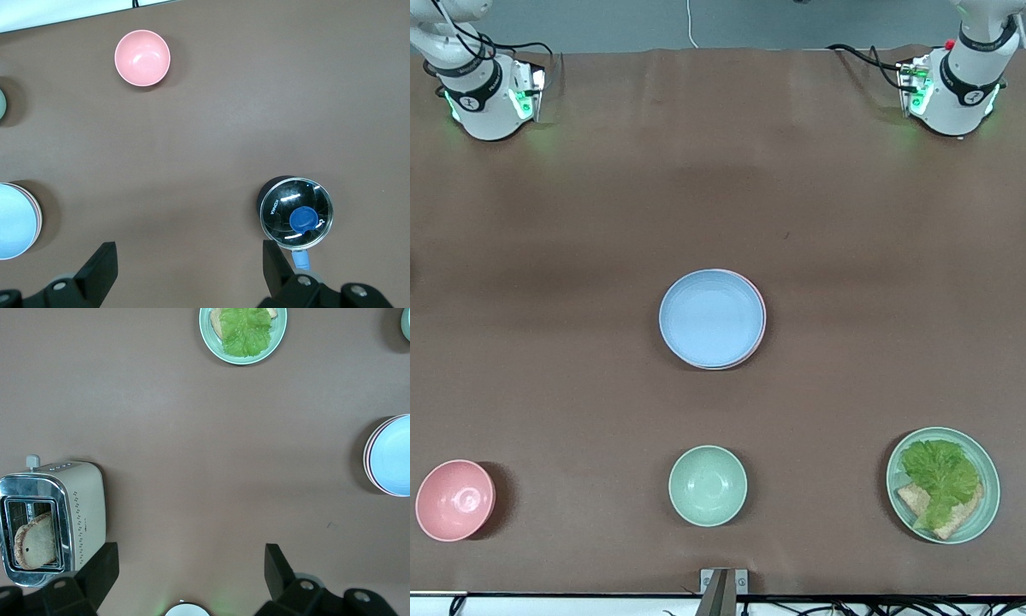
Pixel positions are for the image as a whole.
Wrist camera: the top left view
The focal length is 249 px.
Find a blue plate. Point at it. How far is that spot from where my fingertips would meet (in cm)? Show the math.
Where the fingertips would meet: at (190, 245), depth ≈ 16.4 cm
Blue plate: at (11, 221), depth ≈ 65.4 cm
Forward = object depth - fingertip depth = 65.4 - 16.4 = 49.0 cm
Right of the fingertips ≈ -51.0 cm
Down from the fingertips ≈ 11.6 cm
Total distance = √(forward² + right² + down²) = √(49.0² + (-51.0)² + 11.6²) = 71.7 cm
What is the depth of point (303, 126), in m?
0.649
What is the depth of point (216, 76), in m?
0.650
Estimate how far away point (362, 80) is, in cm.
63.8
